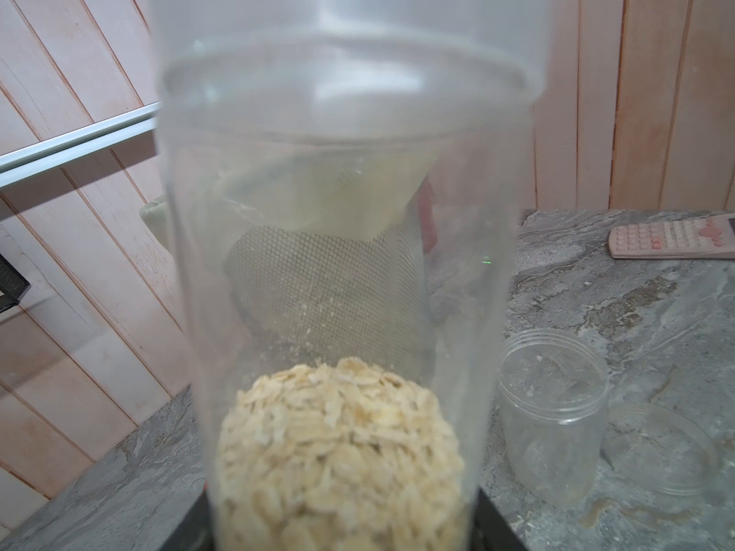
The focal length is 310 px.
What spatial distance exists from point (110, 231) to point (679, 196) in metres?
0.908

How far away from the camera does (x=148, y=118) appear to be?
0.448 meters

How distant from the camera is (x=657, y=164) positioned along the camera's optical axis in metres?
0.535

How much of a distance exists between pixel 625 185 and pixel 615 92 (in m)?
0.144

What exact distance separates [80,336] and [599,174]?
35.67 inches

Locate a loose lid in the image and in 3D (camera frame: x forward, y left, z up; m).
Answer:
(661, 449), at (0.263, -0.234, -0.130)

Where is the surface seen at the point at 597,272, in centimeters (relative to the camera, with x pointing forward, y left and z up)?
(44.1, -30.8, 0.3)

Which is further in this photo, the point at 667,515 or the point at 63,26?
the point at 63,26

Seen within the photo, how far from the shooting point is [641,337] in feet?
1.137

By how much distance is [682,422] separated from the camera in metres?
0.275

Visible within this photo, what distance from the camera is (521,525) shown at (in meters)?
0.246

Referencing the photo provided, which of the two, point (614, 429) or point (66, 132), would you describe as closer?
point (614, 429)

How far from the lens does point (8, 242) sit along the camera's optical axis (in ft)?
1.248

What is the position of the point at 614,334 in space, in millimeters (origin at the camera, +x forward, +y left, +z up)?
(358, -269, -61)

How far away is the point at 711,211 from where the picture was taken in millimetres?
471

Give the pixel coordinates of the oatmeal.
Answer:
(341, 452)

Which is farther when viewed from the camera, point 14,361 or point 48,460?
point 48,460

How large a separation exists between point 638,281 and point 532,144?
1.081ft

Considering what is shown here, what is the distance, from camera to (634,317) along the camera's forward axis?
368 mm
